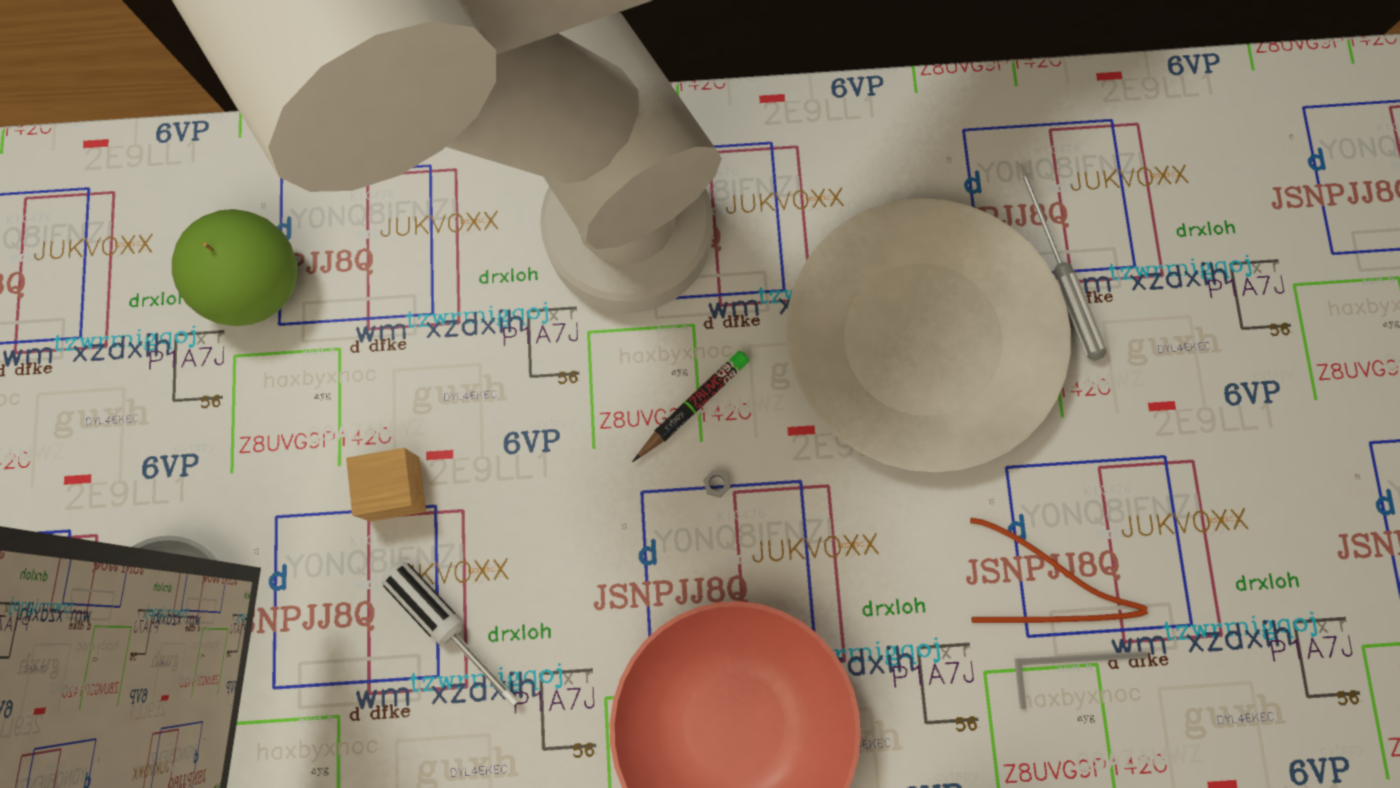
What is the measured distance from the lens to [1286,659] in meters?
0.719

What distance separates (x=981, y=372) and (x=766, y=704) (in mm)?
264

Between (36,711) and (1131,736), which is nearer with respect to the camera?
(36,711)

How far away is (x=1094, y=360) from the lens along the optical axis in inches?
29.79

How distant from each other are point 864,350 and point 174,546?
1.553 feet

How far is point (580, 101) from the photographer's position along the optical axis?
0.525 m

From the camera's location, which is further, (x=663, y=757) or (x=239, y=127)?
(x=239, y=127)

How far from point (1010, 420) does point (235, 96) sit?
523 millimetres

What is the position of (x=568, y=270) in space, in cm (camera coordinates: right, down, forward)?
(-8.8, -8.2, 74.4)

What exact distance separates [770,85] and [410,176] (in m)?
0.268

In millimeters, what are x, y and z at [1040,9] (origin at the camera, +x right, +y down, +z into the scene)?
(405, -457, 1325)

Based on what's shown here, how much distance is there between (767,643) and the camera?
0.710m

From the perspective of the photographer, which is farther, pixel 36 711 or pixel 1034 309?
pixel 1034 309

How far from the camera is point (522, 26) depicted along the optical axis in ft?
1.440

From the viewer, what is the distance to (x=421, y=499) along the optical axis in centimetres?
73.9

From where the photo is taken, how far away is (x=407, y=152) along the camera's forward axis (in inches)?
16.89

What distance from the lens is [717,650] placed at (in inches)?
28.17

